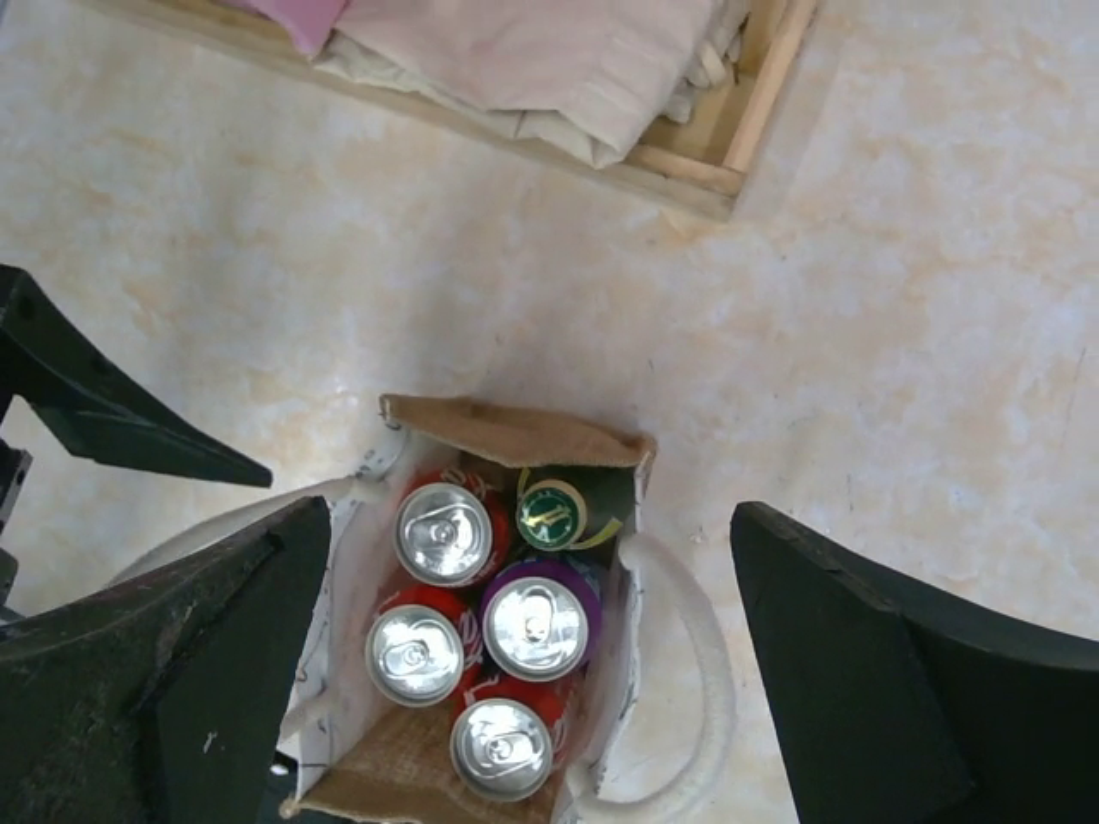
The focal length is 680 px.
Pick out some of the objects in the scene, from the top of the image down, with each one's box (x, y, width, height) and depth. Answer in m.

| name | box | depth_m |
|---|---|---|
| wooden tray | [81, 0, 738, 220] | 0.396 |
| beige folded cloth | [318, 0, 431, 167] | 0.361 |
| green bottle | [517, 467, 118, 84] | 0.339 |
| red soda can | [395, 469, 117, 118] | 0.350 |
| purple soda can | [481, 554, 122, 128] | 0.343 |
| red soda can | [364, 584, 120, 123] | 0.351 |
| red soda can | [450, 673, 130, 129] | 0.342 |

